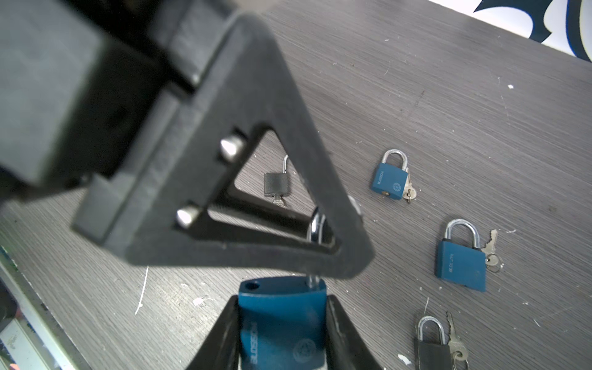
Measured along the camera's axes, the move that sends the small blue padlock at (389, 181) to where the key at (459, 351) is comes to 5 cm to the right, 16 cm down and 5 cm back.
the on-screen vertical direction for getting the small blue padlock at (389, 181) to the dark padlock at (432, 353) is down
